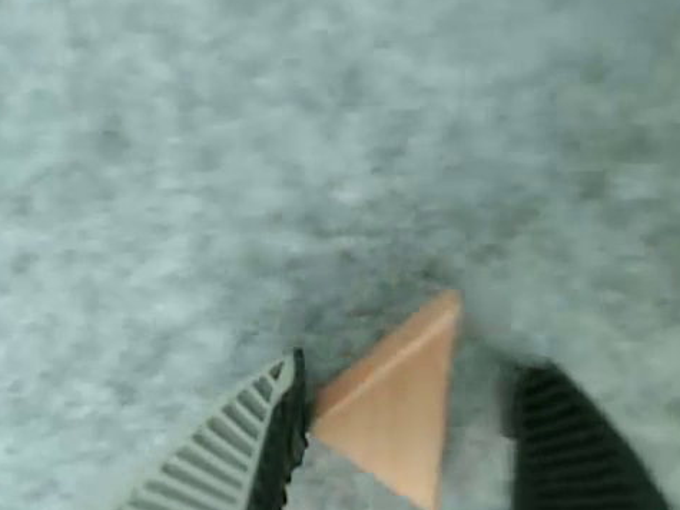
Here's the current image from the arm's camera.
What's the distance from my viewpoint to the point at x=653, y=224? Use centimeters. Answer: 10.0 centimeters.
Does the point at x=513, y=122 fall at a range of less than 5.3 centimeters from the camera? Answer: No.
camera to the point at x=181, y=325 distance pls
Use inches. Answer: 4.3 inches.
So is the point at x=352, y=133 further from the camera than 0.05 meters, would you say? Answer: Yes.
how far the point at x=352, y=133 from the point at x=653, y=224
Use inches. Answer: 1.9 inches.
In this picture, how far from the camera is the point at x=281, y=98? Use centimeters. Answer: 9.1 centimeters.
